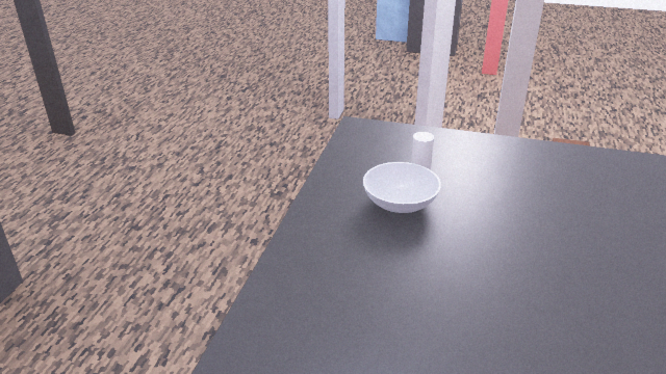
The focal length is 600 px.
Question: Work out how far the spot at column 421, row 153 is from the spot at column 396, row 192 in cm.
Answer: 8.2

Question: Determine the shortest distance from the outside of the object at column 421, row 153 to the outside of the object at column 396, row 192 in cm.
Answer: 1.8

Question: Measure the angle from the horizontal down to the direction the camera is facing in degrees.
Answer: 33

